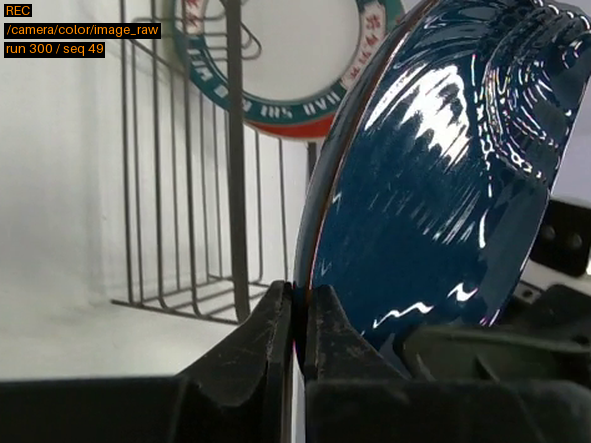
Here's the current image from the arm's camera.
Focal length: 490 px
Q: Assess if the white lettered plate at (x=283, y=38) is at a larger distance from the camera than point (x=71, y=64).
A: yes
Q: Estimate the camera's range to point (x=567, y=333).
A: 19.6 cm
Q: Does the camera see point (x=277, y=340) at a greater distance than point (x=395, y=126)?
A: no
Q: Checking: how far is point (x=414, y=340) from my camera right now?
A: 16.7 cm
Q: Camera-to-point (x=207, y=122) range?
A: 54.0 cm
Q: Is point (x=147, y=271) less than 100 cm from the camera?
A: yes
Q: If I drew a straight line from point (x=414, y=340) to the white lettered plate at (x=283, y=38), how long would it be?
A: 36.6 cm
